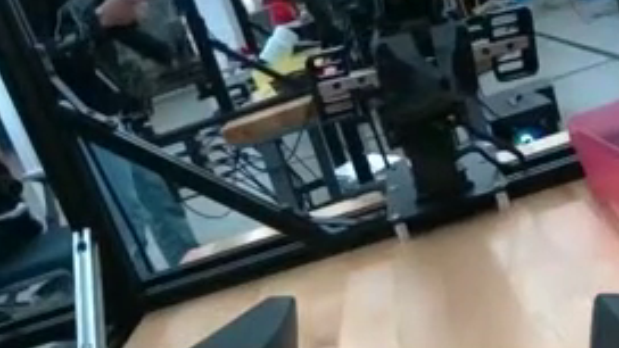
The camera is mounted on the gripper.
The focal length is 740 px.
**Depth reading at the spot at pixel (x=153, y=69), in m?**
2.218 m.

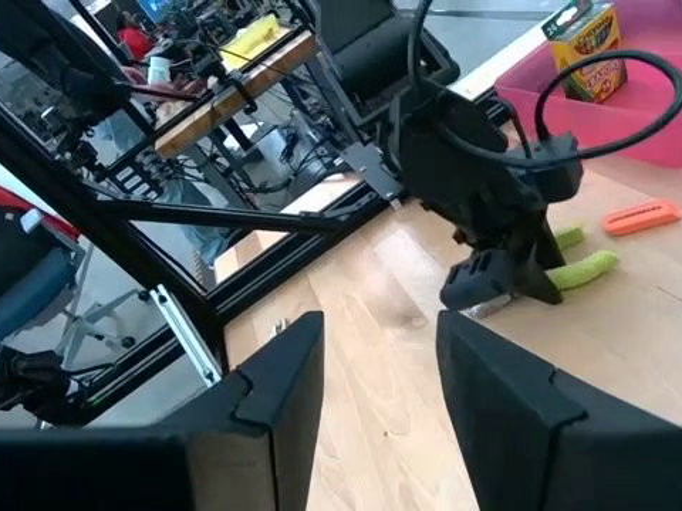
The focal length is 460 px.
**Depth reading at the spot at pixel (x=228, y=110), in m?**
1.704 m.

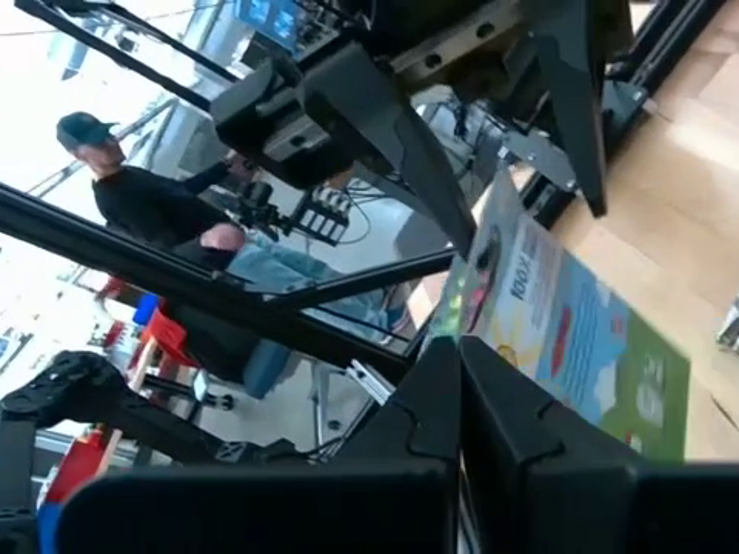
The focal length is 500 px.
**Depth reading at the spot at pixel (x=268, y=76), in m?**
0.197 m.

